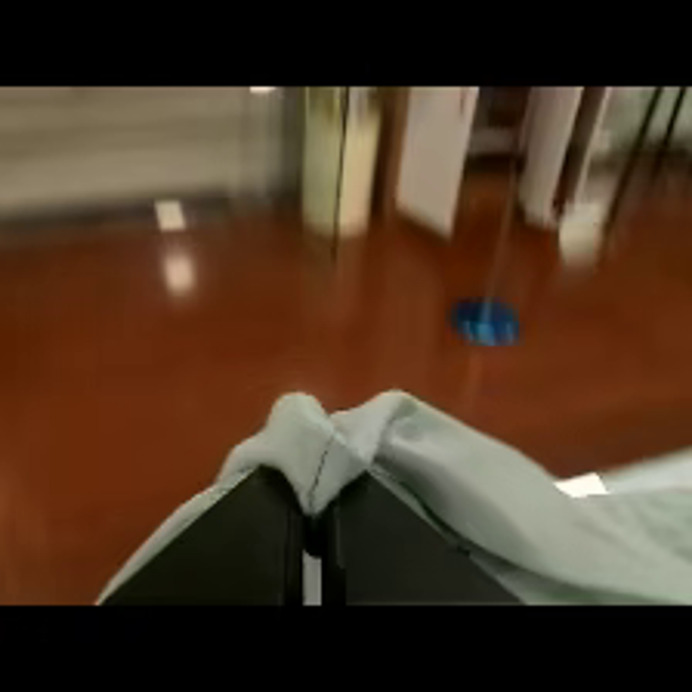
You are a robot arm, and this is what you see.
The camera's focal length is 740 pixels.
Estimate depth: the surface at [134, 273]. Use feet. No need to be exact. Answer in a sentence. The surface at [134, 273] sits about 5 feet away.
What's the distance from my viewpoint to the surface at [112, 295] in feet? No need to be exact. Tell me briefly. Approximately 5 feet.
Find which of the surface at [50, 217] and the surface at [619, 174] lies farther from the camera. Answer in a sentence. The surface at [619, 174] is more distant.
